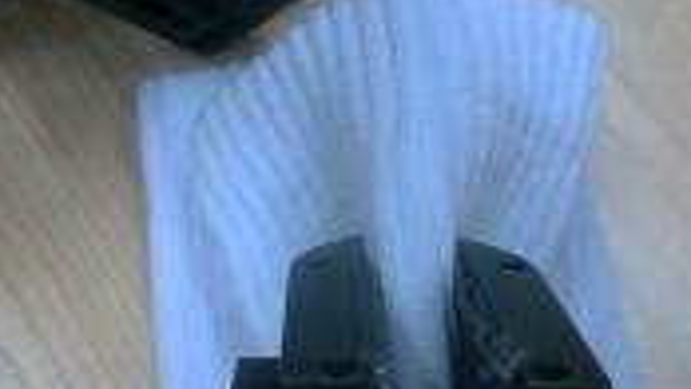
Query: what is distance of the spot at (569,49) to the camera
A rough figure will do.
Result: Roughly 11 centimetres.
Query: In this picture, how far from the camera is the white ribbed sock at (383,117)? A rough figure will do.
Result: The depth is 10 centimetres.
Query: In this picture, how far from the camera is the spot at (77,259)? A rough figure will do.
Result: It's about 14 centimetres away.
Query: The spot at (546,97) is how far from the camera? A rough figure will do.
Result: It's about 11 centimetres away.
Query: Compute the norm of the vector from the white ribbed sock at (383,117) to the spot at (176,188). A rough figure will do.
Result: Just about 4 centimetres.
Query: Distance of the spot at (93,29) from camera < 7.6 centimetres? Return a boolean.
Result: False
